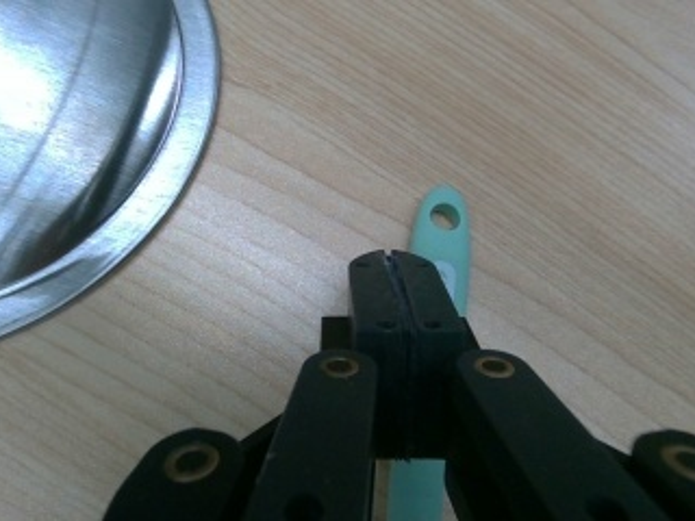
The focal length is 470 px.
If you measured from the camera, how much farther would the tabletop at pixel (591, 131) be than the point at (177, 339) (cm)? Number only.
2.5
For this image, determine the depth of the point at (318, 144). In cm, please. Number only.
12.8
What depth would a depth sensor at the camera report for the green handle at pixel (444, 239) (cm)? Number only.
12.2
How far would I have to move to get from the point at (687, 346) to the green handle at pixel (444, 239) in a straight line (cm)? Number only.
6.9
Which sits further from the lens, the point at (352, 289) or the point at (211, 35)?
point at (211, 35)
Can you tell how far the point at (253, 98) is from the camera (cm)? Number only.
13.0
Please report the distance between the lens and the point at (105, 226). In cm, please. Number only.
11.5
